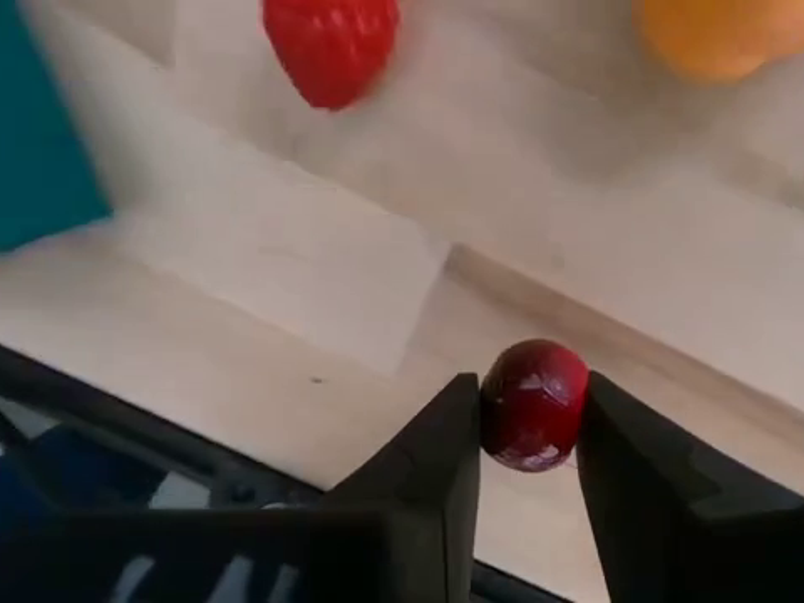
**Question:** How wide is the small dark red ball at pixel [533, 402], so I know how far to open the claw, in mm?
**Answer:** about 17 millimetres

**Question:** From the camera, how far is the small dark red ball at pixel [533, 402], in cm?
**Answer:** about 8.5 centimetres

